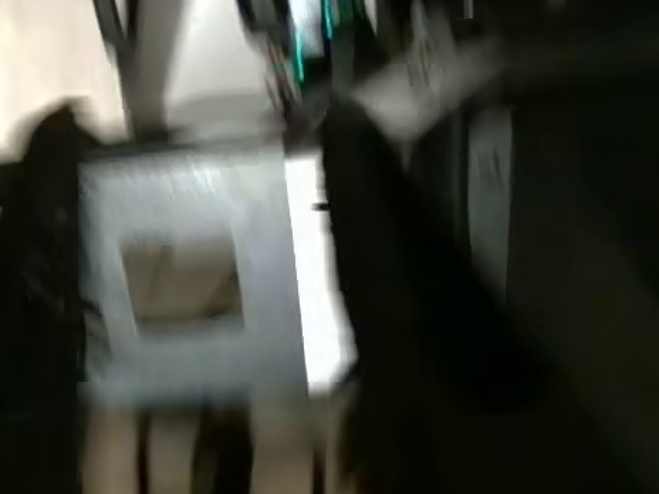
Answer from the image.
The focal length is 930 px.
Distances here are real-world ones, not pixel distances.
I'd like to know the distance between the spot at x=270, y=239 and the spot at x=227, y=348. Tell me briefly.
About 7.1 cm.
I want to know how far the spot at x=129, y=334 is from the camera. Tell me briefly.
Somewhere near 46.2 cm.
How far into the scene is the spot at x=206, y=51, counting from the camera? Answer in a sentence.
I'd estimate 73.1 cm.
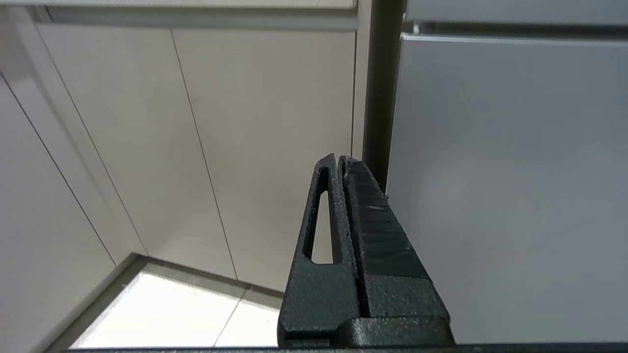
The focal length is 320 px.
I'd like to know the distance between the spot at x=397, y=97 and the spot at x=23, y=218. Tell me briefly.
About 83.3 cm.
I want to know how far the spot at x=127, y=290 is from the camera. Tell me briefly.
Somewhere near 101.1 cm.
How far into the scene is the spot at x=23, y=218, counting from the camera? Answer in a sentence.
I'd estimate 69.6 cm.
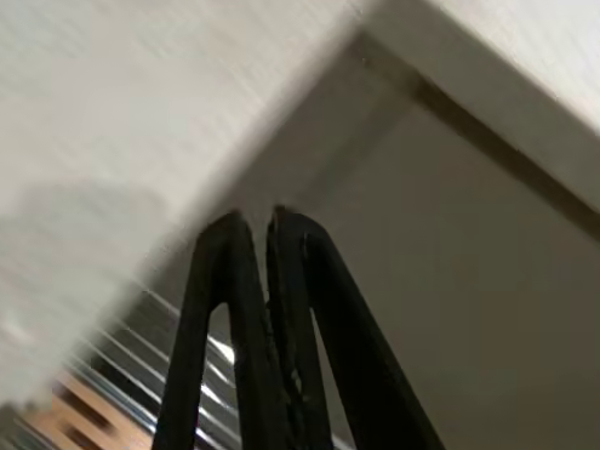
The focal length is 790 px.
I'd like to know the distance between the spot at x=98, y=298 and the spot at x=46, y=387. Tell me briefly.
About 3.2 cm.
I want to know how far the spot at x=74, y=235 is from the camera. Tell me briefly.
Somewhere near 24.3 cm.
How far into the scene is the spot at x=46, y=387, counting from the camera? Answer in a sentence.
I'd estimate 22.1 cm.
